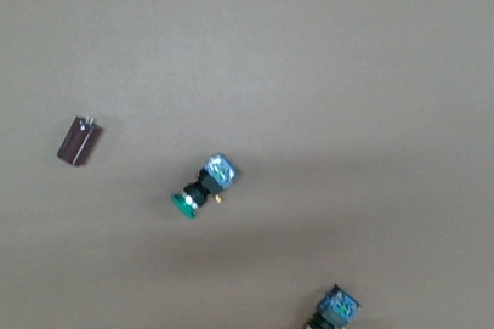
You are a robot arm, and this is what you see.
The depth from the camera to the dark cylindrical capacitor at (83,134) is 52.3 centimetres.
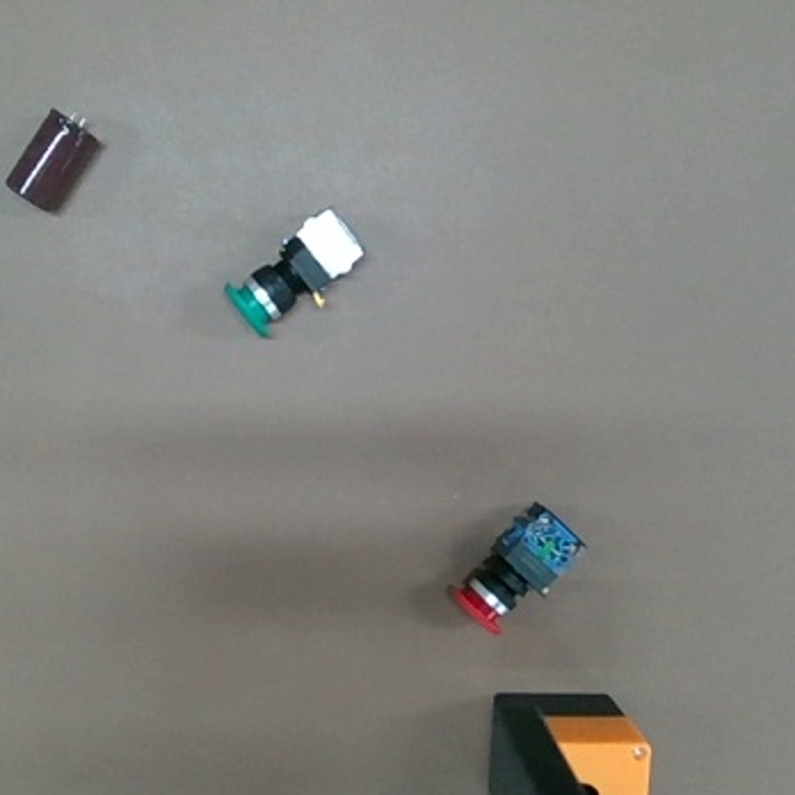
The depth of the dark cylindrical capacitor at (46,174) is 49.5 centimetres.
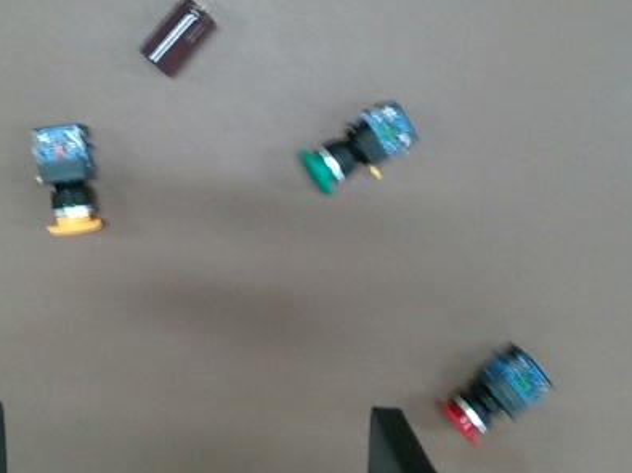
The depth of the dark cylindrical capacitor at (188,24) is 43.2 centimetres.
